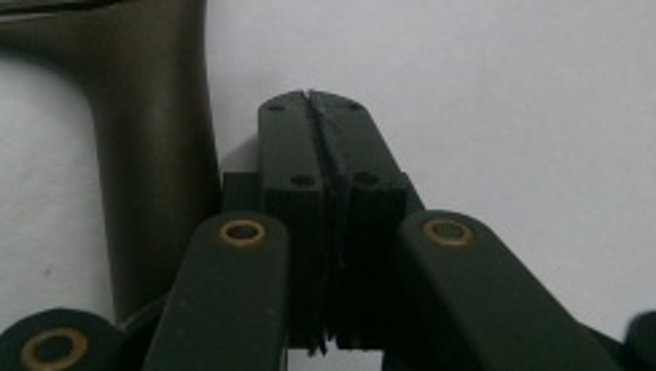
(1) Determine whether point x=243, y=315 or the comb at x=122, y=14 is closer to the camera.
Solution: point x=243, y=315
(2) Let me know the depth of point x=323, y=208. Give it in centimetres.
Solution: about 7.8 centimetres
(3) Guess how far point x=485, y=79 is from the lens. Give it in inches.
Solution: about 5.4 inches
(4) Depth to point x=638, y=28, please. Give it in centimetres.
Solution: about 16.5 centimetres
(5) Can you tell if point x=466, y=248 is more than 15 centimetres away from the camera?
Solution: no
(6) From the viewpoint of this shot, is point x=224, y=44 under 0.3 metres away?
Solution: yes
